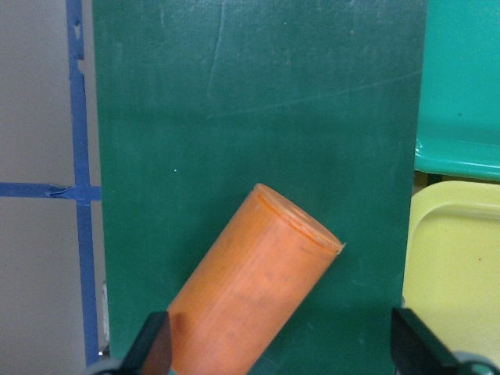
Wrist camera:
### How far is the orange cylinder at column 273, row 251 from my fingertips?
The Euclidean distance from the gripper fingertips to the orange cylinder at column 273, row 251 is 0.042m.

